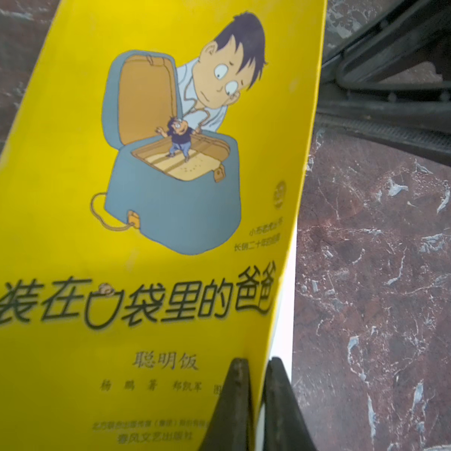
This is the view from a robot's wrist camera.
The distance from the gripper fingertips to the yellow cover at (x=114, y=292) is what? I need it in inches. 2.6
